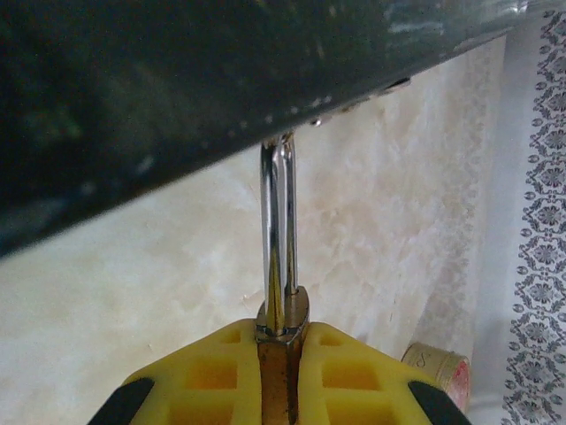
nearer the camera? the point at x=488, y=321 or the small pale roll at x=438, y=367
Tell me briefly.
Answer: Going with the small pale roll at x=438, y=367.
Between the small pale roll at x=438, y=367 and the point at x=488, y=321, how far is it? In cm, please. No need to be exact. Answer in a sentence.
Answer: I get 36 centimeters.
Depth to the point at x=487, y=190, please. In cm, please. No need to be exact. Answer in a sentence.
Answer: That's 51 centimeters.
